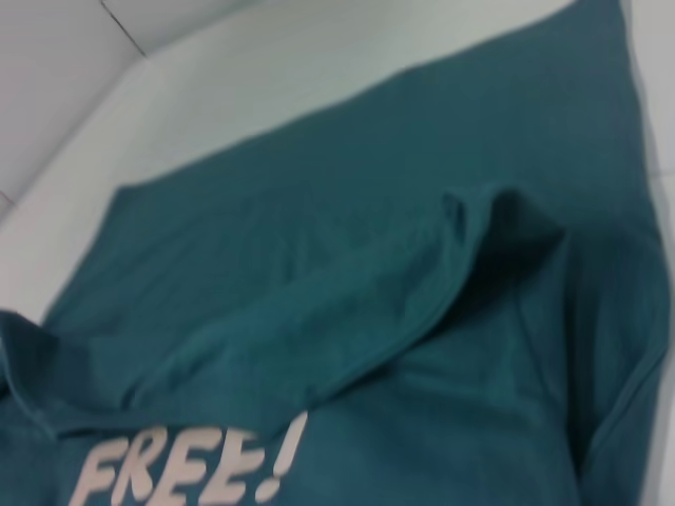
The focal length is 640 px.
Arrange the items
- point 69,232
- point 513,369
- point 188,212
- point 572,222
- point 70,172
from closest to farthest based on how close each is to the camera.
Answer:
point 513,369 < point 572,222 < point 188,212 < point 69,232 < point 70,172

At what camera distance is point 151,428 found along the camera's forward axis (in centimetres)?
39.8

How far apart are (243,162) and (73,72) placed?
59.7cm

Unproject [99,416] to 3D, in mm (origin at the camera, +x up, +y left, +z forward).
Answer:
(-106, 160, 423)

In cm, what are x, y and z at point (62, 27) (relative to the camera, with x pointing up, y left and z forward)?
(37.1, 45.7, 105.1)

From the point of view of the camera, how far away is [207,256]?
21.05 inches

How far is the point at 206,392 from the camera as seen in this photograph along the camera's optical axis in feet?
1.321

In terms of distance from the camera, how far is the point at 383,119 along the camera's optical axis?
53.3 centimetres

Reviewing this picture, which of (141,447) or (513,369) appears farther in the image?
(141,447)

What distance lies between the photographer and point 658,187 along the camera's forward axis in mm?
336

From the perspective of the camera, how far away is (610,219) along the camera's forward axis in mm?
332

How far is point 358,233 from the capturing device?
0.444 m

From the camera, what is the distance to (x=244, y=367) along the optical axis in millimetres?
404

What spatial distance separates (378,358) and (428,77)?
11.31 inches

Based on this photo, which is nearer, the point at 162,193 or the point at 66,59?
the point at 162,193

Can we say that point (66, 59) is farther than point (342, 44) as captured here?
Yes

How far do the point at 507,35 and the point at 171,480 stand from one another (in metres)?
0.411

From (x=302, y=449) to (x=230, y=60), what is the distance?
2.182 feet

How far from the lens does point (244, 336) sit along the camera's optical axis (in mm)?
427

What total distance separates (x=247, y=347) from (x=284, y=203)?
151 millimetres

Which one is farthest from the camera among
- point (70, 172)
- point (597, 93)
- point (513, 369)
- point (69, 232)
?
point (70, 172)

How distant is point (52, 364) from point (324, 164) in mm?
270

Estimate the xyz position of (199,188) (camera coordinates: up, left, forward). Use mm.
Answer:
(67, 143, 635)
